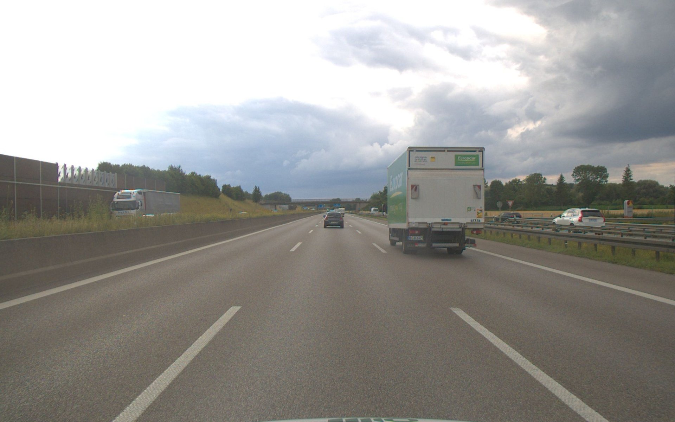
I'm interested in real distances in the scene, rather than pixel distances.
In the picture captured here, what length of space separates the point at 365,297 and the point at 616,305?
13.6ft

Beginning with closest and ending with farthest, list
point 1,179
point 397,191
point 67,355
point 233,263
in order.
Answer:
point 67,355 → point 233,263 → point 397,191 → point 1,179

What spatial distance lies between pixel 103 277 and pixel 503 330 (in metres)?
9.16

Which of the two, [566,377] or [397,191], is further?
[397,191]

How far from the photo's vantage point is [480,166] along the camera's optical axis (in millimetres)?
17419

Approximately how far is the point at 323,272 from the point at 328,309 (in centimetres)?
510

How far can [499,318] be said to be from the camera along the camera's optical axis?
8167 millimetres

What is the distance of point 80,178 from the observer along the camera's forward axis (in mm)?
72363

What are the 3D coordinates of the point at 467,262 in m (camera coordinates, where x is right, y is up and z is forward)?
(3.71, -1.55, 16.96)

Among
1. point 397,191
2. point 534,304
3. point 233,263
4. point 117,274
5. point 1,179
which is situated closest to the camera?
point 534,304

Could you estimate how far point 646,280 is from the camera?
504 inches

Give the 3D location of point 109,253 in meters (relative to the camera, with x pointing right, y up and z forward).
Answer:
(-6.16, -1.15, 14.94)

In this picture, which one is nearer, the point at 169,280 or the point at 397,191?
the point at 169,280

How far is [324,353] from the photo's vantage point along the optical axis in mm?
6127

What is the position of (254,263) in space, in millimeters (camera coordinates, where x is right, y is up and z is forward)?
(-2523, -1529, 16221)

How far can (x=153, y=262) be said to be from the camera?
1635 cm

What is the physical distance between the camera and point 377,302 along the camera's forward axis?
31.0ft

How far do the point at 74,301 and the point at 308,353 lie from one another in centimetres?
540

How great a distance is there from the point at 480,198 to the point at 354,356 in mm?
12213

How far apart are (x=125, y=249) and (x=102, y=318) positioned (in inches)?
341

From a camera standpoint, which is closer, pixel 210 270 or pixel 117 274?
pixel 117 274

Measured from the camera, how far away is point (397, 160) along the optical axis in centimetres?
2118

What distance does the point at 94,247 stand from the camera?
14.1 metres
